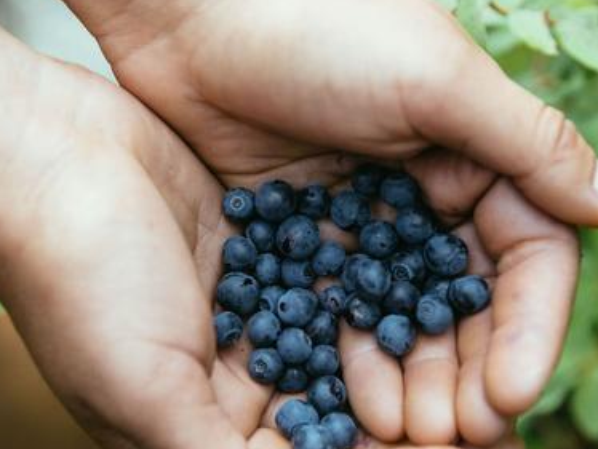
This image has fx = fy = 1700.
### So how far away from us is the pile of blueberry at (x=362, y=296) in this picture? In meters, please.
It's roughly 0.43 meters from the lens.

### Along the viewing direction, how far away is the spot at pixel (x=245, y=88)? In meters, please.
Around 0.42 meters.

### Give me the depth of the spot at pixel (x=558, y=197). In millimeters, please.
398 millimeters, roughly.

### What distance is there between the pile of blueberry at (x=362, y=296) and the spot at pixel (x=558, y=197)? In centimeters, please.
My estimate is 6 centimeters.

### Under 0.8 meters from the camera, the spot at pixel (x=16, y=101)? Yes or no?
Yes.

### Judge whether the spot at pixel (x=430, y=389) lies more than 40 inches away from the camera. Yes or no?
No.

